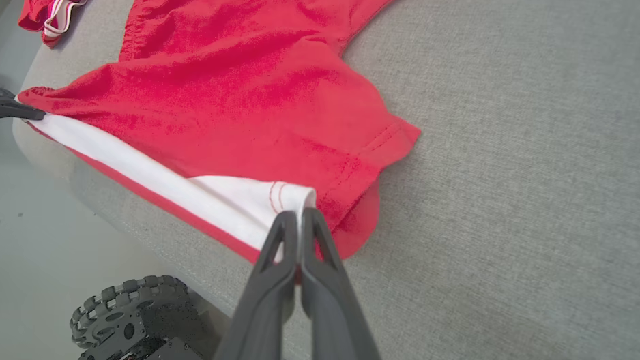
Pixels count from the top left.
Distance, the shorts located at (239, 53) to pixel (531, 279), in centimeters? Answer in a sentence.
They're about 21.3 centimetres apart.
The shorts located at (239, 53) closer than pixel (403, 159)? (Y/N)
N
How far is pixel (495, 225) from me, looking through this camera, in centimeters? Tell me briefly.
Estimated at 16.8 centimetres.
